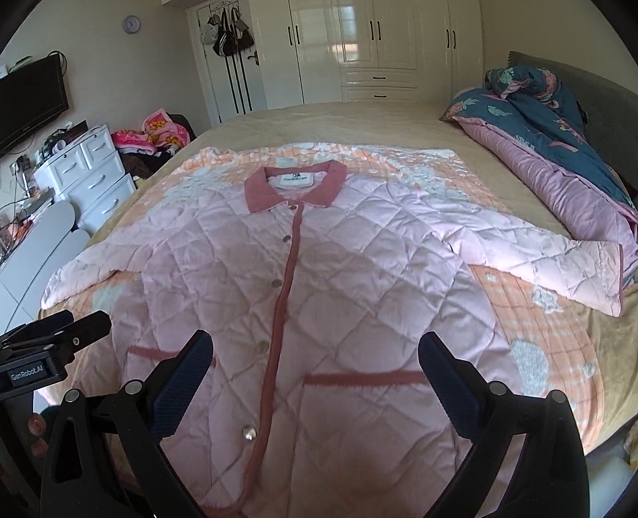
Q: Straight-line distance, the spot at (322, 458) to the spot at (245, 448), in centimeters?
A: 7.5 centimeters
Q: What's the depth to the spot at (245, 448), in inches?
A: 7.3 inches
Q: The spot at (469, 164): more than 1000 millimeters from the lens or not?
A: No
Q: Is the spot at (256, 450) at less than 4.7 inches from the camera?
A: No
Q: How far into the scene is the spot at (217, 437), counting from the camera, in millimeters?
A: 190 millimeters
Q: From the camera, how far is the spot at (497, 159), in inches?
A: 27.7 inches
